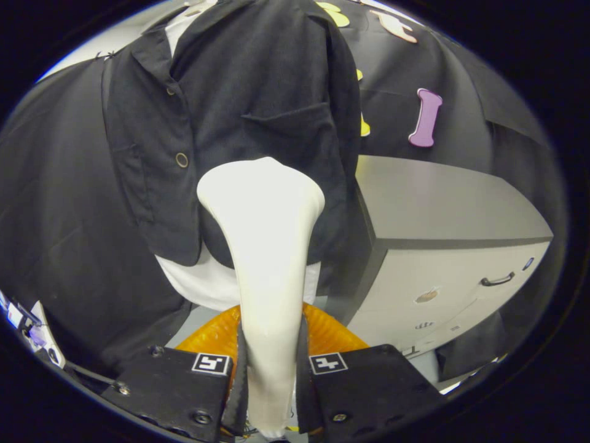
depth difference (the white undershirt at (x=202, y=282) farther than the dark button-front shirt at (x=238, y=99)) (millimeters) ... 154
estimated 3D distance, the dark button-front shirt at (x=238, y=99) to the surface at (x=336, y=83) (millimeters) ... 127
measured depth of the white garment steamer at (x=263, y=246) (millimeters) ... 117
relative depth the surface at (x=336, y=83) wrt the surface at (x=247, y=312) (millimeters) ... 85
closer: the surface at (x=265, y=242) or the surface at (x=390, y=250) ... surface at (x=265, y=242)
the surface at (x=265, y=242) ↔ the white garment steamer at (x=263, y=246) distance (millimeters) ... 3
